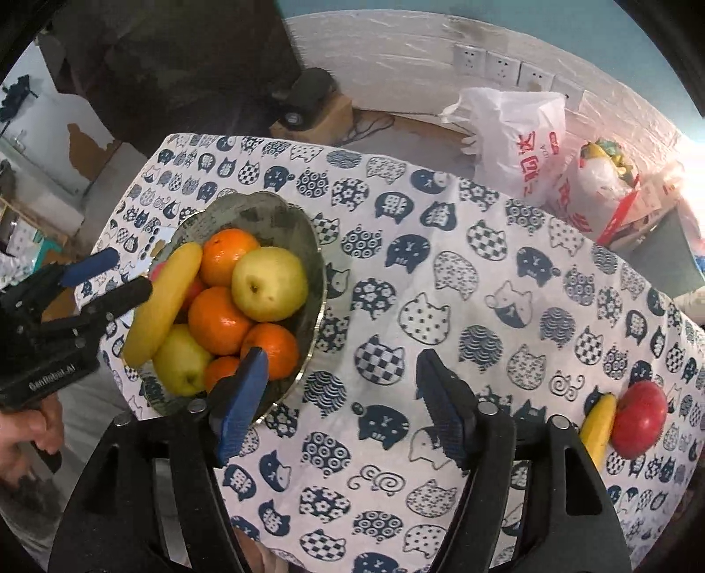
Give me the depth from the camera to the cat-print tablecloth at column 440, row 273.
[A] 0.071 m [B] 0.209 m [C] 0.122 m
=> B
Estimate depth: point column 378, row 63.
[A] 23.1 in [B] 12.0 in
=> A
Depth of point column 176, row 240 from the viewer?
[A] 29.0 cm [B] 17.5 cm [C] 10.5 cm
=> A
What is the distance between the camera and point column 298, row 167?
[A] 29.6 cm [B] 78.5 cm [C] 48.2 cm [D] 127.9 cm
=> A
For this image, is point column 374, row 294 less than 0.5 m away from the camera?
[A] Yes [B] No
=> A
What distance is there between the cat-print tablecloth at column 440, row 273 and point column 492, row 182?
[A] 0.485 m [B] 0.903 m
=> A
